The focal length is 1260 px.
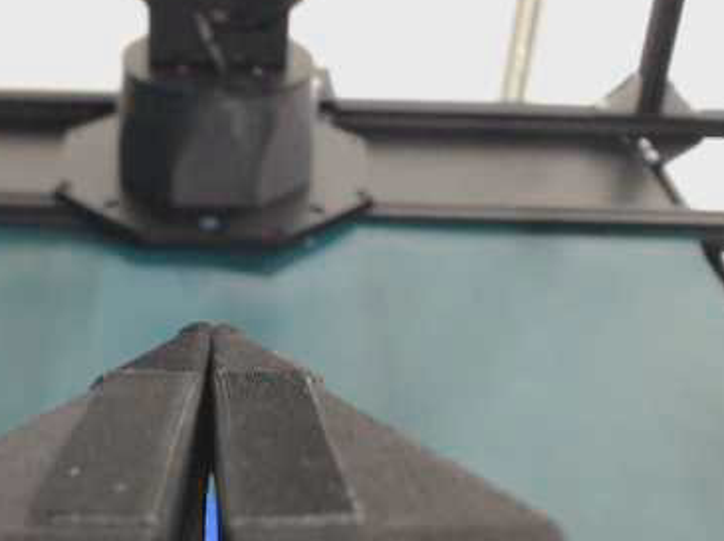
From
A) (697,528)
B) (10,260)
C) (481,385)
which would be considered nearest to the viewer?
(697,528)

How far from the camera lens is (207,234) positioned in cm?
74.9

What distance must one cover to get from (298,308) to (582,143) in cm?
31.5

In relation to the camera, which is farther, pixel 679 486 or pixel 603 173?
pixel 603 173

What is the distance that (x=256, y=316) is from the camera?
0.707 m

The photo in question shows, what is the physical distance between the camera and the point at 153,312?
0.706m

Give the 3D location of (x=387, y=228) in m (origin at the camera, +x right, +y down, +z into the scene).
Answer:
(0.016, -0.026, 0.810)

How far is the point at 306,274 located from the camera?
2.468 feet

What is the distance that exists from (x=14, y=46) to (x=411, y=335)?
0.714 metres

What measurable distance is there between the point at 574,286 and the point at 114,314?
0.269 meters

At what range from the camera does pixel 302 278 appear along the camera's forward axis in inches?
29.41

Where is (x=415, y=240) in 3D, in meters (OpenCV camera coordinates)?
(0.033, -0.018, 0.795)

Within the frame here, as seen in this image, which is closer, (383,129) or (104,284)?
(104,284)

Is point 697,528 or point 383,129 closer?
point 697,528

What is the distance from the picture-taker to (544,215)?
82.0cm

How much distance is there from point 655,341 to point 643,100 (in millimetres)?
311

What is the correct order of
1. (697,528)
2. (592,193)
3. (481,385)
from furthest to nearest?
(592,193) > (481,385) > (697,528)

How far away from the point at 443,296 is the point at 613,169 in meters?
0.224

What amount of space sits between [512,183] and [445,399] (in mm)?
266

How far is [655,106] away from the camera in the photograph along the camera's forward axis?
3.167 feet

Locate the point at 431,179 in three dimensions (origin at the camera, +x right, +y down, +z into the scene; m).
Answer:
(0.047, -0.062, 0.877)

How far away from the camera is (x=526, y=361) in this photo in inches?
26.85

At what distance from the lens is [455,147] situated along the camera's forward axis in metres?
0.923
